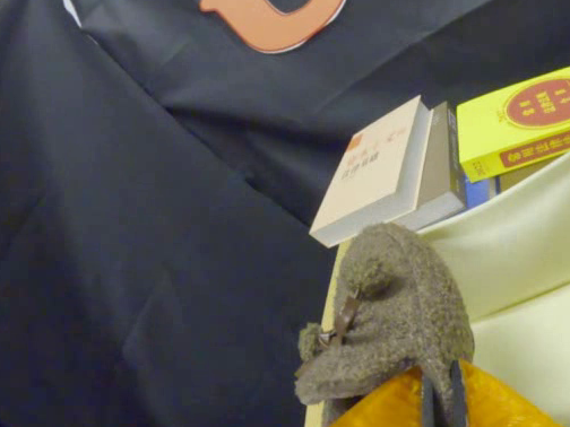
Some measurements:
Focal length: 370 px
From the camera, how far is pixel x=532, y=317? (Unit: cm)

It's about 25.0 cm away.

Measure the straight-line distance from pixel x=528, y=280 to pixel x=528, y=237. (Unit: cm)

approx 5.9 cm

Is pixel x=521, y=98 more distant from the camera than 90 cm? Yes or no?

No.

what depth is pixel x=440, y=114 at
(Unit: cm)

I'd say 54.5 cm.

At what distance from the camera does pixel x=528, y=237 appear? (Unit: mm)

Pixel x=528, y=237 sits about 212 mm away.

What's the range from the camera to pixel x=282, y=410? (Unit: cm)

86.0 cm.

